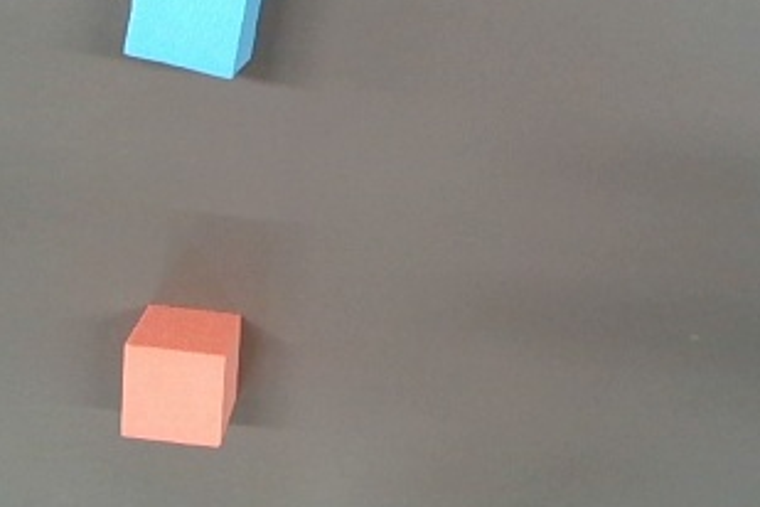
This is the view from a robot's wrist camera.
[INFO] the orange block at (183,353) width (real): 6.7 cm
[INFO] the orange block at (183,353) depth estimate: 56.0 cm
